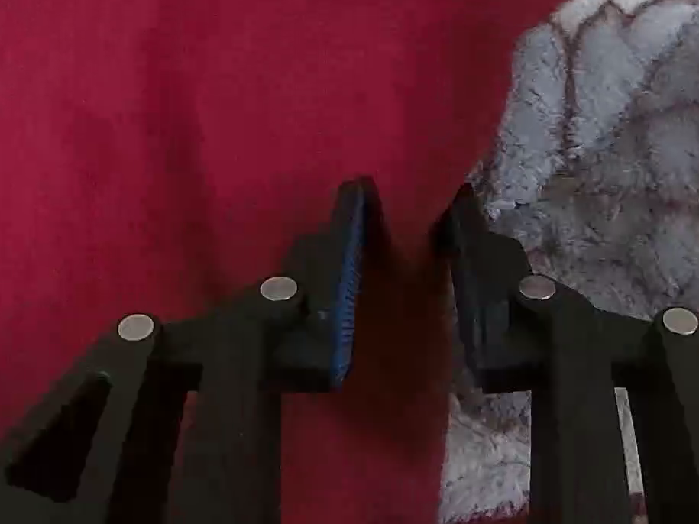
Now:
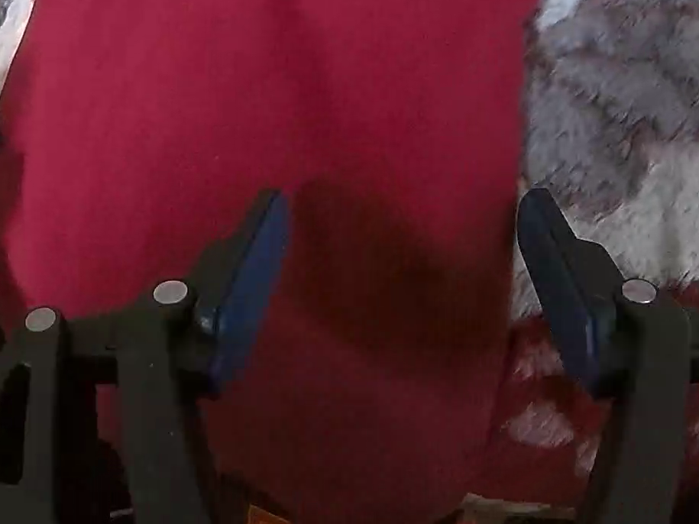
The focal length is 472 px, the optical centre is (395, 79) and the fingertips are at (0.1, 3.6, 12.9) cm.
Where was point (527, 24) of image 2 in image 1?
[477, 208]
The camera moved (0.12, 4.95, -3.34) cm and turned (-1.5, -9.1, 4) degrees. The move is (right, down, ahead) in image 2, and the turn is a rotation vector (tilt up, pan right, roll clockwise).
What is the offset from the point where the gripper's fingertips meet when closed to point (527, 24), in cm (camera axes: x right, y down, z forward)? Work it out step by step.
Match in image 1: (477, 208)
Lens distortion: small
Without the rotation = (477, 208) rotated by (1.5, 9.1, -4) degrees = (565, 191)
Disparity in y = 191 − 24 = 167 px
Pixels from centre = 191 − 79 = 112 px
Depth = (focal length × move down − pixels from centre × move ahead) ÷ disparity = (472 × 4.95 − 112 × (-3.34)) ÷ 167 = (2336.4 − (-374.08)) ÷ 167 = 2710.48 ÷ 167 = 16.2 cm
Right of the camera ≈ 4.7 cm
Down from the camera ≈ -1.9 cm
From the fingertips = (right, down, depth) − fingertips = (4.7, -1.9, 16.2) − (0.1, 3.6, 12.9) = (4.6, -5.5, 3.3) cm
Is that point where the fingertips would close? no
